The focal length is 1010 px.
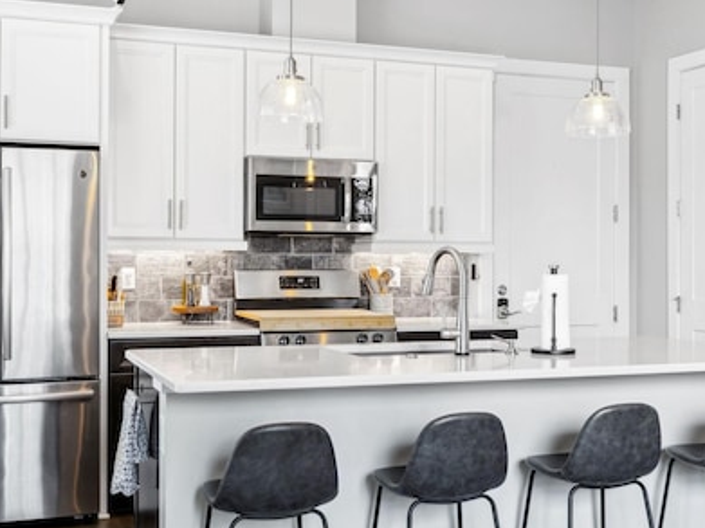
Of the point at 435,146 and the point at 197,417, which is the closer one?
the point at 197,417

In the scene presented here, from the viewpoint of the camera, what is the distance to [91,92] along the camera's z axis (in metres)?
4.83

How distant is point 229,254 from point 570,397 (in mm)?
2557

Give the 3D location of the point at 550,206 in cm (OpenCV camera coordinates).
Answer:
(125, -36, 634)

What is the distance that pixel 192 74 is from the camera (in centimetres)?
525

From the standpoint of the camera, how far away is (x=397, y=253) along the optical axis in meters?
5.85

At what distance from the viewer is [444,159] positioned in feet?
18.9

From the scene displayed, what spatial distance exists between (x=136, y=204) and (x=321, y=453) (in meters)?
2.58

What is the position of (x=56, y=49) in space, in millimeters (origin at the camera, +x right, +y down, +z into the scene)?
(-1398, -1015, 4781)

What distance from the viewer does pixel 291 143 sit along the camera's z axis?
543cm

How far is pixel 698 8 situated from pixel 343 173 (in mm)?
2394

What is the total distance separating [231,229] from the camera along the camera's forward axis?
5336 millimetres

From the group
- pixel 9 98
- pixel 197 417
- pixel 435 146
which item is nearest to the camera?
pixel 197 417

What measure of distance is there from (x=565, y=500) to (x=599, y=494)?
16 cm

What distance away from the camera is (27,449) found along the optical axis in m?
4.66

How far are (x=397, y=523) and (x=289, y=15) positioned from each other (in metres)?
3.16

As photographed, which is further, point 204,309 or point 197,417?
point 204,309

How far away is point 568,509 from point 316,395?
0.91 m

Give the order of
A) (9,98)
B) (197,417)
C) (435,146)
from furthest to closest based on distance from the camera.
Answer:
1. (435,146)
2. (9,98)
3. (197,417)

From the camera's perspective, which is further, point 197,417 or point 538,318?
point 538,318

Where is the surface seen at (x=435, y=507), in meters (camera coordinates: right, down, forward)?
(0.28, 0.83, 3.41)

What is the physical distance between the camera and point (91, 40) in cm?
483

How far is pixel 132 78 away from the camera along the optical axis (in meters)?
5.14
